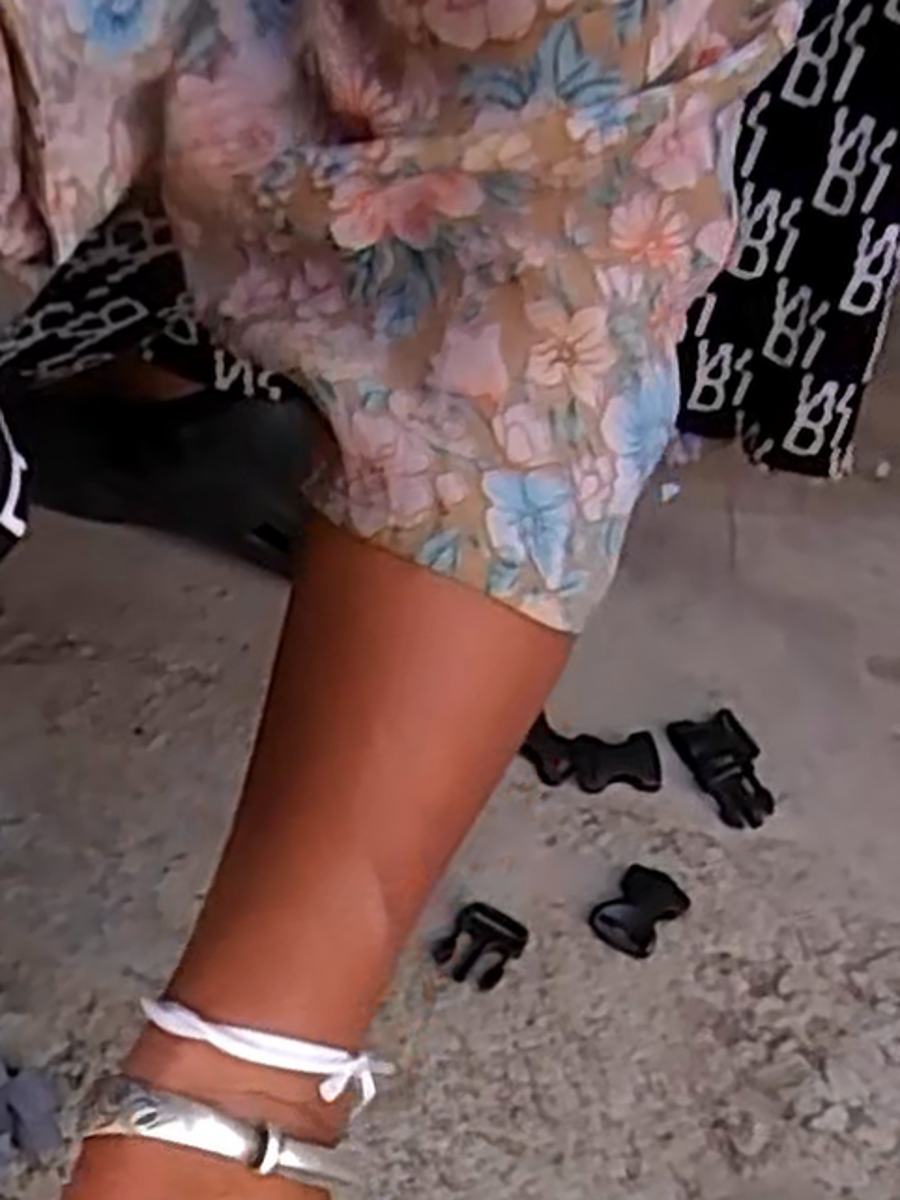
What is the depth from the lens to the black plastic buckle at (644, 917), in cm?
50.7
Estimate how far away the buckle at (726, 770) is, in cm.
56.3
